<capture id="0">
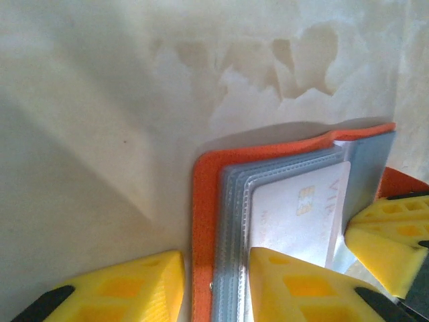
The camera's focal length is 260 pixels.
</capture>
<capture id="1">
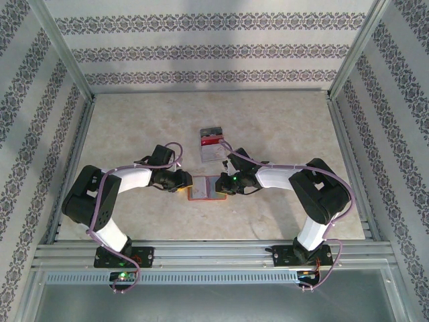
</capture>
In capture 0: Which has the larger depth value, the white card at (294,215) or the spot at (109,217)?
The white card at (294,215) is more distant.

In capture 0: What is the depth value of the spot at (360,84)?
Around 12.8 cm.

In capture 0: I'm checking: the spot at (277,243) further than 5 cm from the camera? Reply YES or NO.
YES

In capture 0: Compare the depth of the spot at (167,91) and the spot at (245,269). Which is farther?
The spot at (245,269) is farther.

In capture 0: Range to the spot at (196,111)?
7.6 cm.

